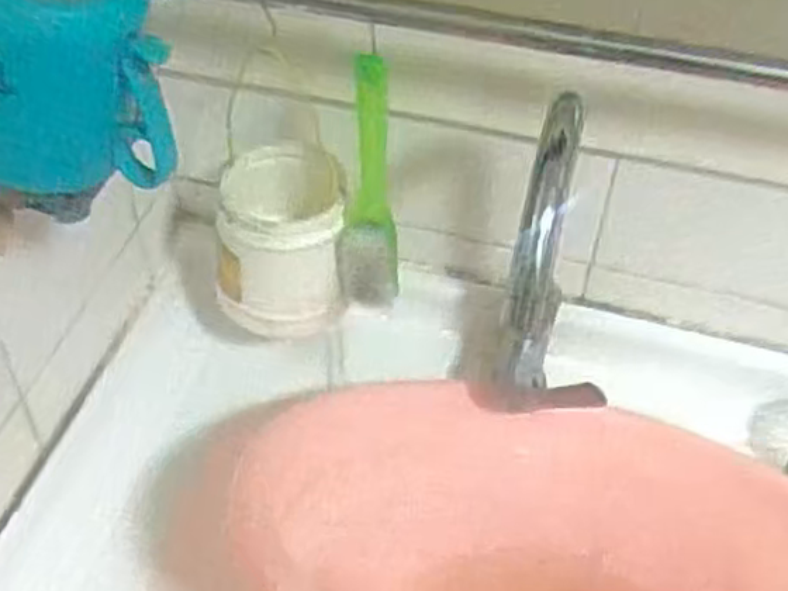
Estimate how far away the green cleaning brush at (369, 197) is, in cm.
73.0
